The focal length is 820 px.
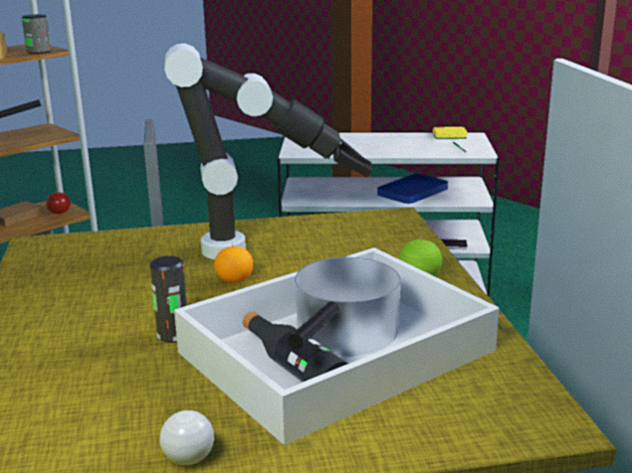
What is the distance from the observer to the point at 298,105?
5.170 ft

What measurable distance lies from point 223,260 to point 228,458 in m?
0.512

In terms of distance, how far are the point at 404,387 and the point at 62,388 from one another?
50.1 centimetres

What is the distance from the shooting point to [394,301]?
4.188ft

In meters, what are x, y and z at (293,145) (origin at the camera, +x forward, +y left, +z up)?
(2.622, 0.073, 0.292)

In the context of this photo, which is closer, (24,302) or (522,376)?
(522,376)

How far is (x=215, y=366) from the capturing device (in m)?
1.189

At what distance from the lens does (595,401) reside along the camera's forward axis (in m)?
1.769

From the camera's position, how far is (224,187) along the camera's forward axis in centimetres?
157.3

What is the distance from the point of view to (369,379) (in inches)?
44.42

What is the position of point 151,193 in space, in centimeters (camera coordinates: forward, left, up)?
(292.9, 58.7, 15.5)

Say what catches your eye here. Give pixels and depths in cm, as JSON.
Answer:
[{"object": "bottle", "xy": [289, 358], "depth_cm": 118.7}, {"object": "pot", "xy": [346, 318], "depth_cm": 124.3}, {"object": "ball", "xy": [186, 437], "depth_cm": 99.9}, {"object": "can", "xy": [167, 294], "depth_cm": 128.6}]

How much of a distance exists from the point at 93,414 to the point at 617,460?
111.1 cm

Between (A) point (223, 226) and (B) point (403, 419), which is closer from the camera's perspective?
(B) point (403, 419)

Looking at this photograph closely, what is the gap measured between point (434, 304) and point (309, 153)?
1.249m

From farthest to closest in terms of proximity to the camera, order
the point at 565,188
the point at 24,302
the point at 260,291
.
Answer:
1. the point at 565,188
2. the point at 24,302
3. the point at 260,291

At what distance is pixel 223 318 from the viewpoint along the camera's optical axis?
1.314 meters

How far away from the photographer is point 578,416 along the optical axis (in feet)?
3.658
